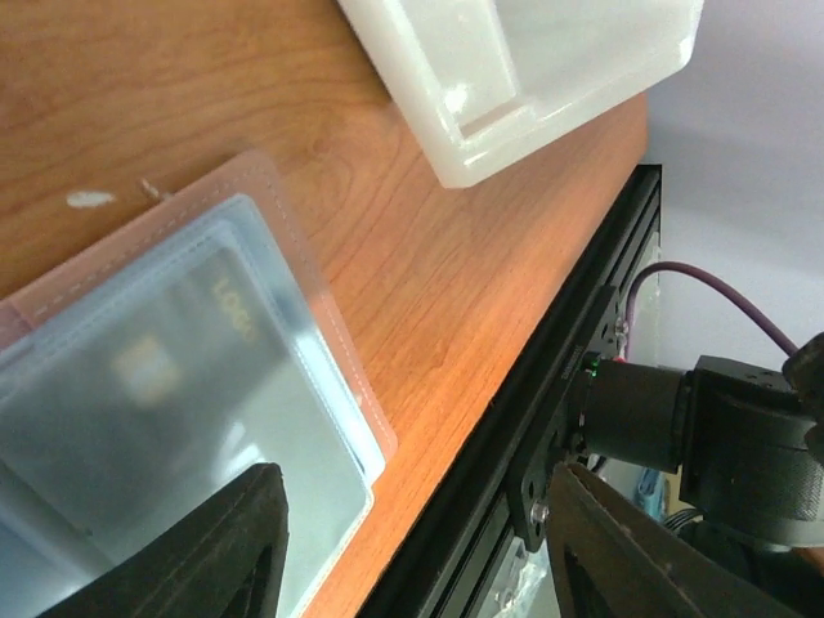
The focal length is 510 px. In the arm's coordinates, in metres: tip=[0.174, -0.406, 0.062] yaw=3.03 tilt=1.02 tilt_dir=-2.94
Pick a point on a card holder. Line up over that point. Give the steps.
Card holder: at (170, 361)
Going straight down, the gripper lands at: (274, 447)
Error right in the picture ≈ -0.024 m
Error up in the picture ≈ 0.026 m
Picture right, in the arm's axes = (cos(yaw), sin(yaw)) = (cos(3.03), sin(3.03)) = (-0.994, 0.111)
Picture up, in the arm's axes = (-sin(yaw), cos(yaw)) = (-0.111, -0.994)
Move = error right × picture right + error up × picture up = -0.024 × (-0.994, 0.111) + 0.026 × (-0.111, -0.994) = (0.021, -0.029) m
New position = tip + move = (0.174, -0.406) + (0.021, -0.029) = (0.195, -0.435) m
Distance to move = √(0.021² + (-0.029)²) = 0.036 m
Lined up to begin with (within 0.02 m)? 0.036 ≥ 0.02, so no
